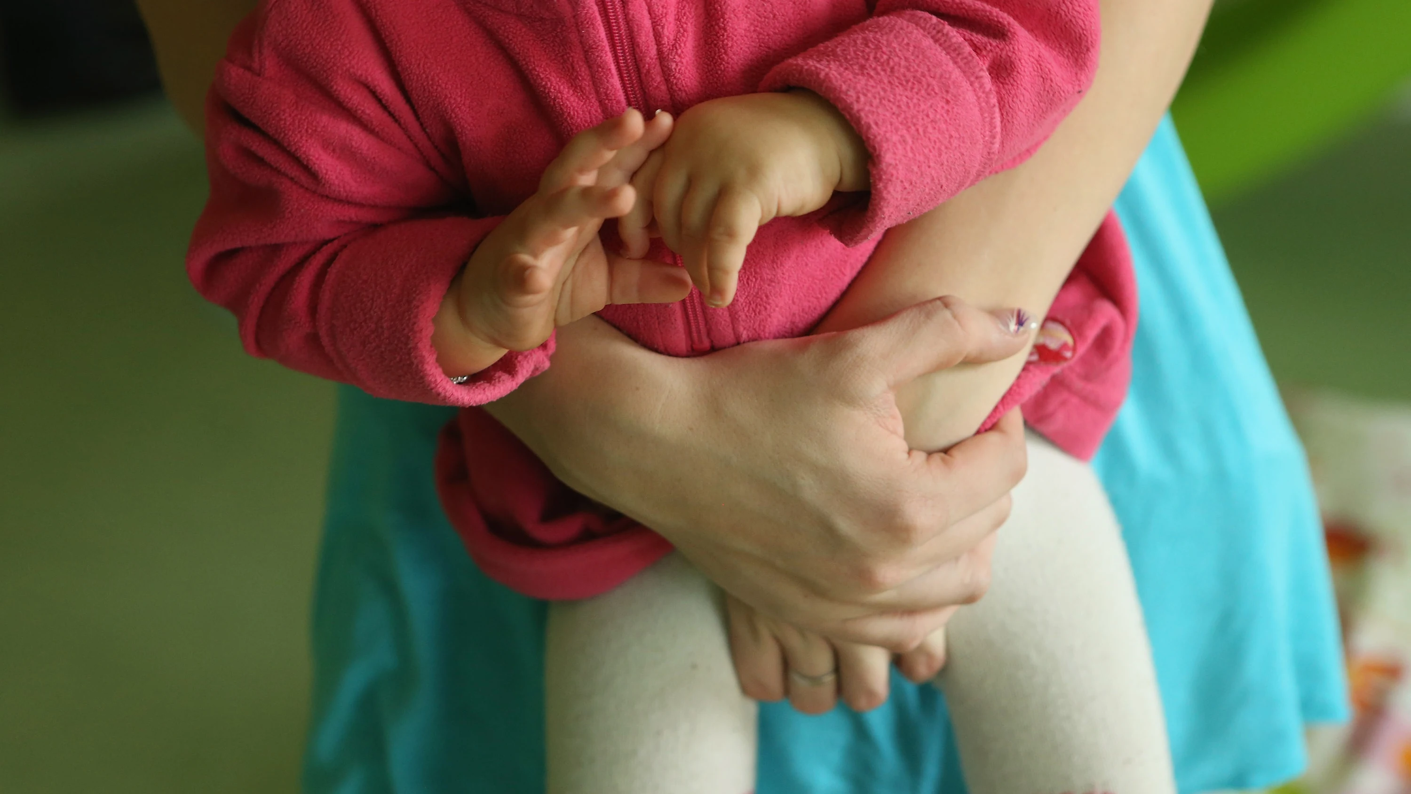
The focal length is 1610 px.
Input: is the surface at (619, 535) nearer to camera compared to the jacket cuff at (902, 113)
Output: No.
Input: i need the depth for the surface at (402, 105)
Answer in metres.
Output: 0.584
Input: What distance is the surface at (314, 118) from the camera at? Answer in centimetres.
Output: 57.5
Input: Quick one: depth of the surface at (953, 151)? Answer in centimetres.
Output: 53.5
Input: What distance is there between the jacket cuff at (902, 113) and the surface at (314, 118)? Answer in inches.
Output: 8.2
